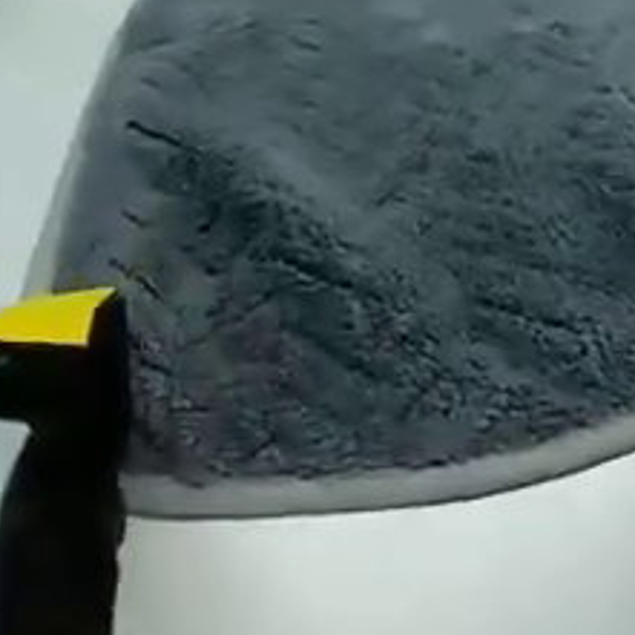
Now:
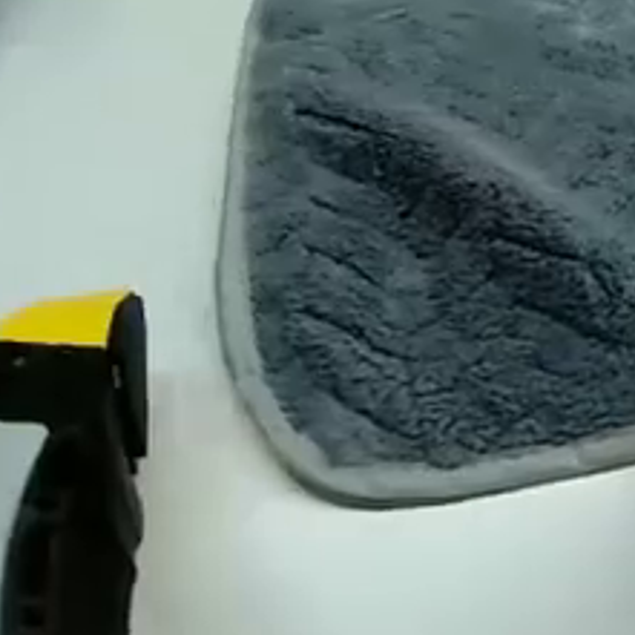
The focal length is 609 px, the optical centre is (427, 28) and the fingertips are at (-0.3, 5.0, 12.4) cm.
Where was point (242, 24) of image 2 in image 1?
[112, 36]
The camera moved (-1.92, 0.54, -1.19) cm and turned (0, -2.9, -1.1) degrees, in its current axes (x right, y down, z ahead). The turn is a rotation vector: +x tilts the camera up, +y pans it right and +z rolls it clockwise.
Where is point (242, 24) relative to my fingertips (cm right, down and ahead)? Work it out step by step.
Same point in image 1: (112, 36)
Lens distortion: too large to triangulate
Depth ≈ 26.9 cm
Right of the camera ≈ -8.4 cm
Down from the camera ≈ -0.2 cm
From the fingertips = (right, down, depth) − fingertips = (-8.4, -0.2, 26.9) − (-0.3, 5.0, 12.4) = (-8.1, -5.2, 14.5) cm
Between the fingers? no
